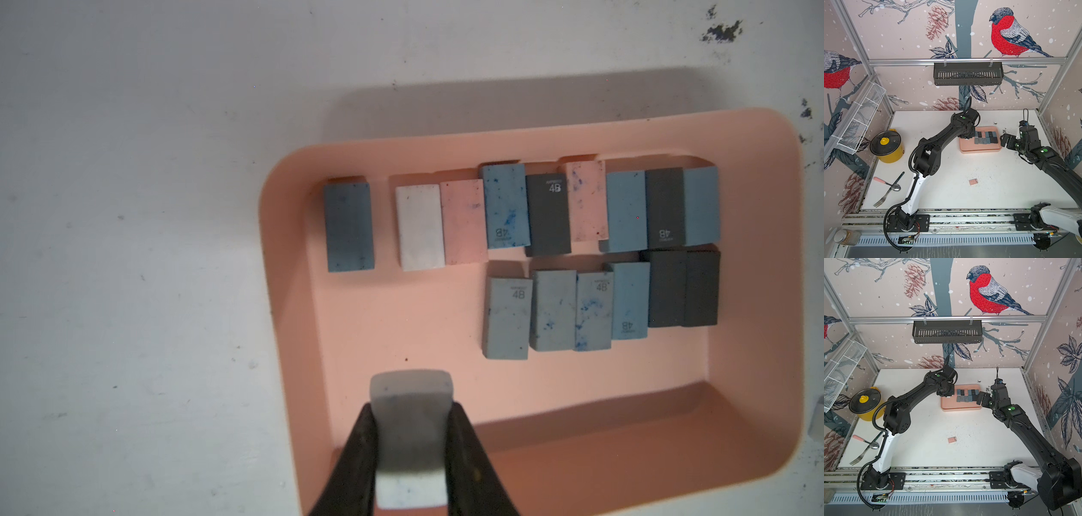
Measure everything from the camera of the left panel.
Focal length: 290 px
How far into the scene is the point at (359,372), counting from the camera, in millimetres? 172 millimetres.
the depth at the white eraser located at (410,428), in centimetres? 8.4 centimetres.
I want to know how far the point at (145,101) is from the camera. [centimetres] 15.3 centimetres.
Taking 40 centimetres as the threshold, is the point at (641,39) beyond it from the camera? No.
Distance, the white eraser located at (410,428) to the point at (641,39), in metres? 0.242 metres.
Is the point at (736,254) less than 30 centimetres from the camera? Yes.
